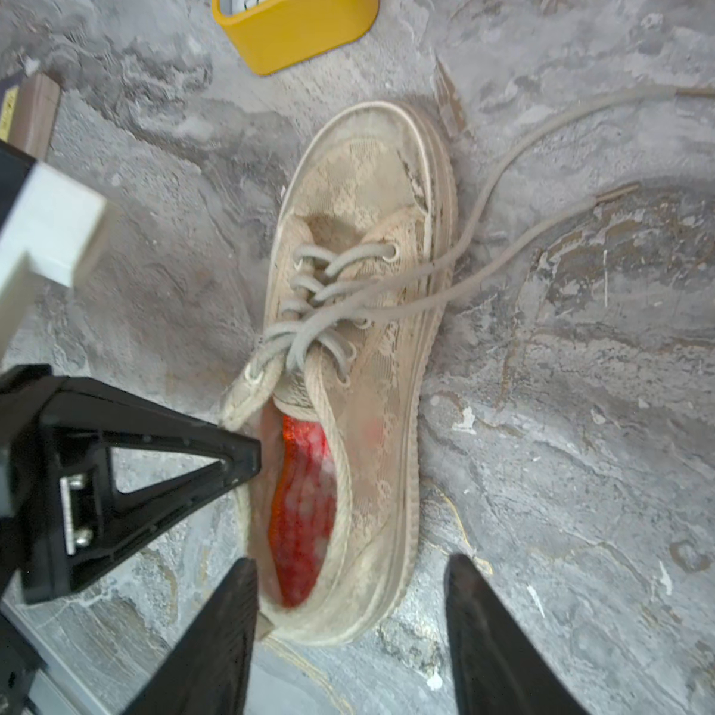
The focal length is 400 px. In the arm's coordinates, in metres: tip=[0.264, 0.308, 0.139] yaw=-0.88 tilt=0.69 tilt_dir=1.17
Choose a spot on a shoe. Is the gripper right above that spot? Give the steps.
Shoe: pixel (327, 385)
Spot straight below the gripper: (441, 489)
Gap right in the image ≈ -0.031 m
Gap up in the image ≈ 0.046 m
Image right, in the arm's axes = (cos(yaw), sin(yaw)) = (cos(-0.88), sin(-0.88)) = (0.637, -0.771)
Image up, in the arm's axes = (-sin(yaw), cos(yaw)) = (0.771, 0.637)
Move = gap right × image right + gap up × image up = -0.031 × (0.637, -0.771) + 0.046 × (0.771, 0.637) = (0.016, 0.053) m
Goal = tip + move = (0.264, 0.308) + (0.016, 0.053) = (0.280, 0.361) m
Length of the move = √(0.016² + 0.053²) = 0.055 m
Lined up (within 0.02 m)? 0.055 ≥ 0.02, so no
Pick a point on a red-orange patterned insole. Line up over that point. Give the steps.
Red-orange patterned insole: pixel (303, 507)
Spot straight below the gripper: (441, 489)
Gap right in the image ≈ -0.056 m
Gap up in the image ≈ -0.004 m
Image right, in the arm's axes = (cos(yaw), sin(yaw)) = (cos(-0.88), sin(-0.88)) = (0.637, -0.771)
Image up, in the arm's axes = (-sin(yaw), cos(yaw)) = (0.771, 0.637)
Move = gap right × image right + gap up × image up = -0.056 × (0.637, -0.771) + (-0.004) × (0.771, 0.637) = (-0.039, 0.041) m
Goal = tip + move = (0.264, 0.308) + (-0.039, 0.041) = (0.225, 0.349) m
Length of the move = √((-0.039)² + 0.041²) = 0.057 m
Lined up before moving (within 0.02 m)? 0.057 ≥ 0.02, so no
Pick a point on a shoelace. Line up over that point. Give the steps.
Shoelace: pixel (288, 336)
Spot straight below the gripper: (441, 489)
Gap right in the image ≈ -0.046 m
Gap up in the image ≈ 0.065 m
Image right, in the arm's axes = (cos(yaw), sin(yaw)) = (cos(-0.88), sin(-0.88)) = (0.637, -0.771)
Image up, in the arm's axes = (-sin(yaw), cos(yaw)) = (0.771, 0.637)
Move = gap right × image right + gap up × image up = -0.046 × (0.637, -0.771) + 0.065 × (0.771, 0.637) = (0.021, 0.077) m
Goal = tip + move = (0.264, 0.308) + (0.021, 0.077) = (0.285, 0.385) m
Length of the move = √(0.021² + 0.077²) = 0.080 m
Lined up before moving (within 0.02 m)? 0.080 ≥ 0.02, so no
